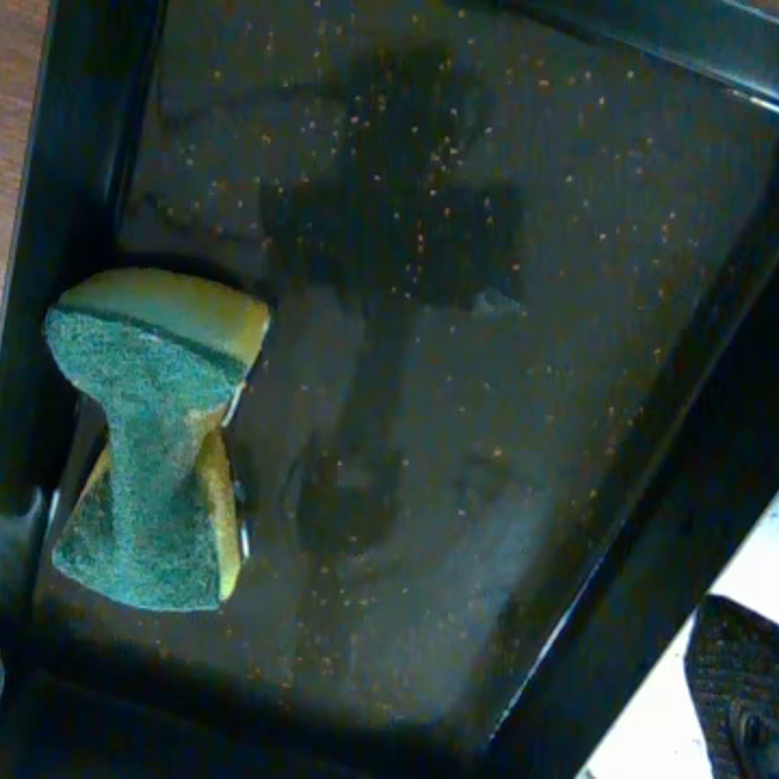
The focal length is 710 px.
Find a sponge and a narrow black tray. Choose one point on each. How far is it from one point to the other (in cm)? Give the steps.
Sponge: pixel (152, 332), depth ≈ 16.8 cm
Narrow black tray: pixel (516, 455), depth ≈ 21.4 cm
Offset across the image ≈ 10.3 cm
Depth offset = 21.4 - 16.8 = 4.6 cm
Total distance = √(offset across the image² + depth offset²) = √(10.3² + 4.6²) = 11.3 cm
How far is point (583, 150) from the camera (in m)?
0.18
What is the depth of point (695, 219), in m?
0.18
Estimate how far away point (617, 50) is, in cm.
17.0
